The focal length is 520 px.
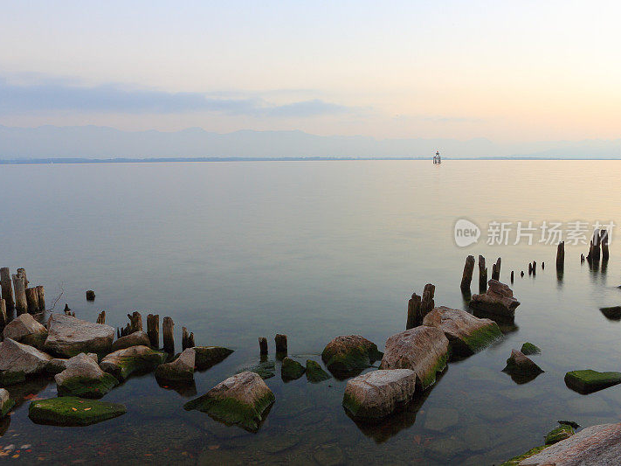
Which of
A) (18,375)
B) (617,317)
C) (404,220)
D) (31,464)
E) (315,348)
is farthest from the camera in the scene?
(404,220)

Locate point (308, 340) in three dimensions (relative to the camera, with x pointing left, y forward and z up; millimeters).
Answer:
(75, 21441, -4415)

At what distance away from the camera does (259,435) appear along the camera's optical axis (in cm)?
1371

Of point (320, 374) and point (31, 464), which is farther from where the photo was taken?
point (320, 374)

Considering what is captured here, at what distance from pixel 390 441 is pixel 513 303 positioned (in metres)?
12.7

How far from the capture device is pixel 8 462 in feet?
40.6

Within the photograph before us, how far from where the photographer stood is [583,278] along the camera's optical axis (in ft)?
106

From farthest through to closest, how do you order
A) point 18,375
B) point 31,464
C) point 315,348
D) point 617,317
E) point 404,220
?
point 404,220 > point 617,317 > point 315,348 > point 18,375 > point 31,464

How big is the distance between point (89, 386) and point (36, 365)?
2.39 meters

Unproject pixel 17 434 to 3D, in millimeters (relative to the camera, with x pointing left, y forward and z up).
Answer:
(7655, 13485, -5281)

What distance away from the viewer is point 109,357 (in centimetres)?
1715

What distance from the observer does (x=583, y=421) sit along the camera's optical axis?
14.6 metres

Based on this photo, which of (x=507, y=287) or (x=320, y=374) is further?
(x=507, y=287)

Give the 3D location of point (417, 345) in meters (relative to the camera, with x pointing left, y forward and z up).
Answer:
(-3.40, 16.75, -3.60)

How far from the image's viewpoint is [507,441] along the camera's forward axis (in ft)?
44.9

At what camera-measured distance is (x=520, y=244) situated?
147ft

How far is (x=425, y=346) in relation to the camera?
17.2 metres

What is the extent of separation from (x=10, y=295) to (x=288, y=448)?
59.5ft

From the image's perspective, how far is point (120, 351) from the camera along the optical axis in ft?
57.6

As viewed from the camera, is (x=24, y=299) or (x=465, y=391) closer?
(x=465, y=391)

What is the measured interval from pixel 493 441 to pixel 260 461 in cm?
607

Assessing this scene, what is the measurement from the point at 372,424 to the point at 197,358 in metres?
6.87

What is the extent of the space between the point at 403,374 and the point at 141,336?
31.5 feet
